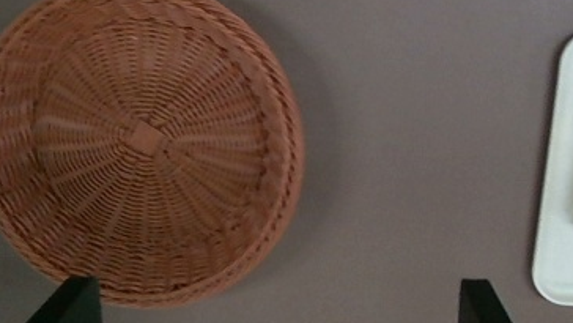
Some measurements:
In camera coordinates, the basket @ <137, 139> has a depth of 56.2 centimeters.
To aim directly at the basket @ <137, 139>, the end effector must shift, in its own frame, down.
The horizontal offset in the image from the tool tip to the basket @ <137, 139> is 16.3 centimeters to the left.
